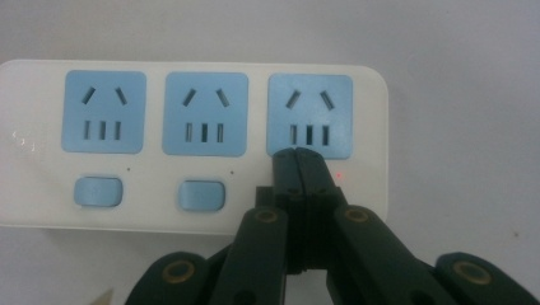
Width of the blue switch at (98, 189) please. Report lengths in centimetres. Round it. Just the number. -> 1
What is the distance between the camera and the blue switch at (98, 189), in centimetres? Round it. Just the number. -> 11
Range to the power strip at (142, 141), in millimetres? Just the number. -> 112
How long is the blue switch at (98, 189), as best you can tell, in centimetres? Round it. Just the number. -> 2
